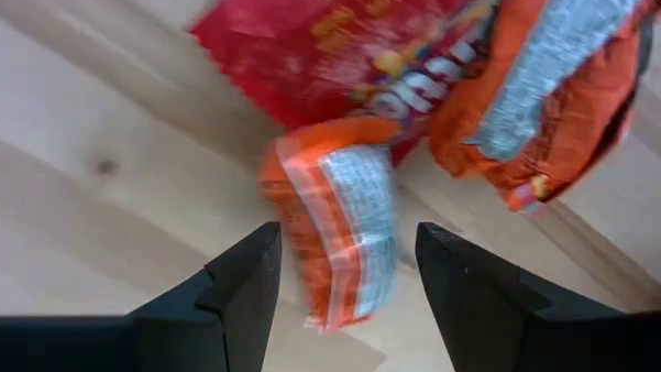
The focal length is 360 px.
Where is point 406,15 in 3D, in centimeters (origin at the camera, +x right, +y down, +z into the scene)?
(1.6, -3.6, 7.6)

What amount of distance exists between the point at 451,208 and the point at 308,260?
0.054 m

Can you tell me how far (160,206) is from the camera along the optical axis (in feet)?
0.377

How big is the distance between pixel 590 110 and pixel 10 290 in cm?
19.0

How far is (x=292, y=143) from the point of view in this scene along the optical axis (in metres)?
0.089

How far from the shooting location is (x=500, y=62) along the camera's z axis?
0.078 m

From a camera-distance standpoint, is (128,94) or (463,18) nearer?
(463,18)

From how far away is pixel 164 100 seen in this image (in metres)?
0.104

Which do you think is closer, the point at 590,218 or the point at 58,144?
the point at 58,144

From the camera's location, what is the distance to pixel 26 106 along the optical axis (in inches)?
4.00

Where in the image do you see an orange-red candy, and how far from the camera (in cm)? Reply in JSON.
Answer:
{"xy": [343, 223], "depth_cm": 9.7}

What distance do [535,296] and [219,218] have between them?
91 millimetres

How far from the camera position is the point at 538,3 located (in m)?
0.075

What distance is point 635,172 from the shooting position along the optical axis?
124mm

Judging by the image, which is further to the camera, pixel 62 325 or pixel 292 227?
pixel 292 227

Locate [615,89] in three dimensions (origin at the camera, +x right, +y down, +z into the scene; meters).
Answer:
(0.074, -0.025, 0.093)

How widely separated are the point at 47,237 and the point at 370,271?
10.6 centimetres

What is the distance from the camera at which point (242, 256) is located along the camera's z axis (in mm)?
80
